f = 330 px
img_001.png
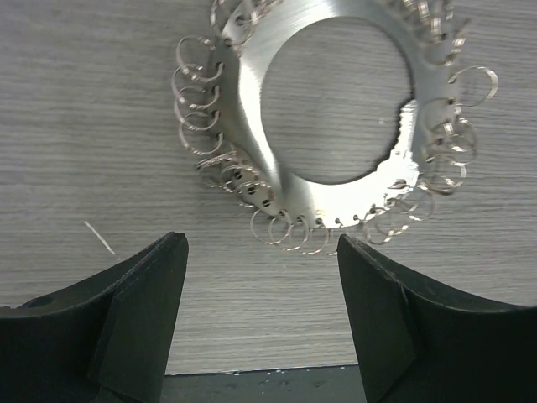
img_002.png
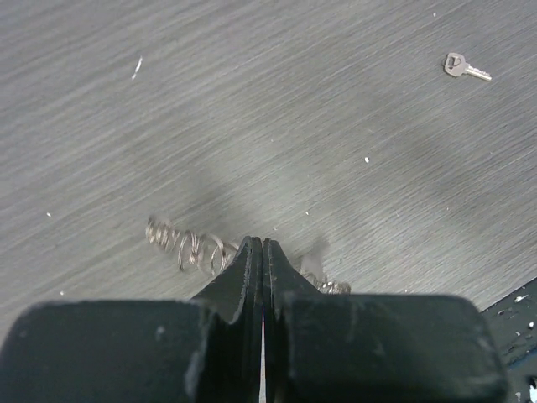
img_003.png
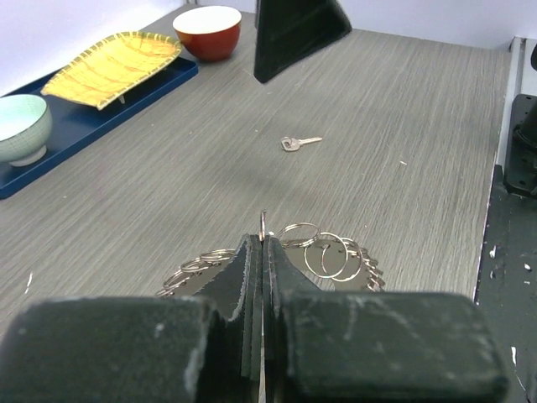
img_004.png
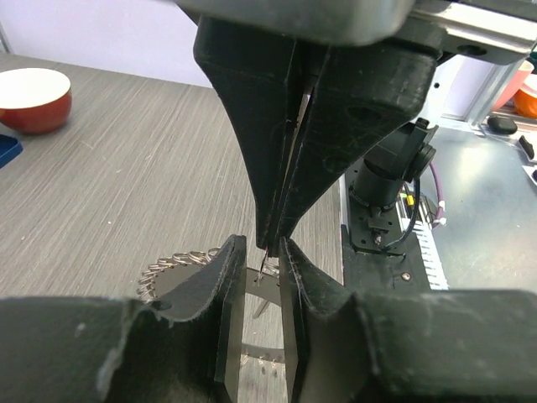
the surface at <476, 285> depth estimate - 40 centimeters
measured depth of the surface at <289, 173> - 12 centimeters
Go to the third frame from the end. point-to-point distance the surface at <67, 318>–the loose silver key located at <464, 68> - 41 centimeters
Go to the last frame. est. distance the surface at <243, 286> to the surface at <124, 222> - 32 centimeters
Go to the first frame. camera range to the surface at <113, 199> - 17 centimeters
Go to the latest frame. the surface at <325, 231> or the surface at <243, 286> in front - The surface at <243, 286>
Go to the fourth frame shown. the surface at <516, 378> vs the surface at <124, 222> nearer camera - The surface at <516, 378>
